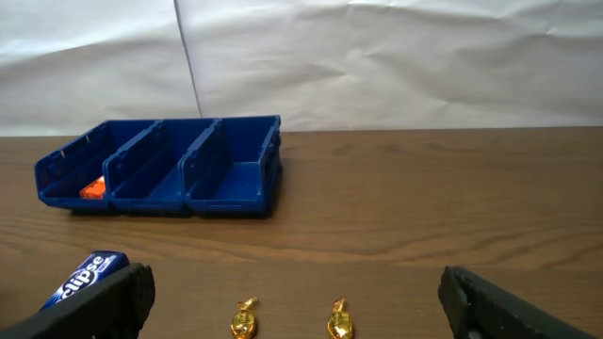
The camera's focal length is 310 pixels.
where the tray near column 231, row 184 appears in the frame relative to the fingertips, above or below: above
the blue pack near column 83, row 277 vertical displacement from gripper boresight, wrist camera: down: 5.9 in
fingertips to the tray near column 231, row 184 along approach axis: 12.7 in
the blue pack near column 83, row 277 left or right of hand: left
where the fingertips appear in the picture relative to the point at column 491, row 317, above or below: above
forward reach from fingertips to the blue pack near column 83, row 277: 5.1 in
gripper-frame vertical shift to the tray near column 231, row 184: down: 6.3 in
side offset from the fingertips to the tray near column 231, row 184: left: 4.3 in
